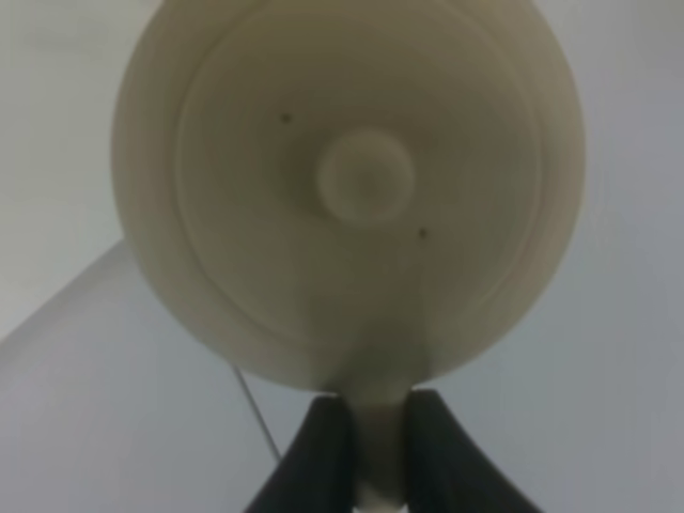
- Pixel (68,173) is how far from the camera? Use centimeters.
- I'd estimate 30.4 cm.
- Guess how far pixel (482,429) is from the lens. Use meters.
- About 0.352 m.
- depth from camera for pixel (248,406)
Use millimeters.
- The camera is 349 mm from pixel (248,406).
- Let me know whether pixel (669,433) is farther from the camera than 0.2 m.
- yes
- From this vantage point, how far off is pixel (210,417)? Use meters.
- I'd estimate 0.354 m.
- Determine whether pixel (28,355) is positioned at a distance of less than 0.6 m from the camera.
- yes
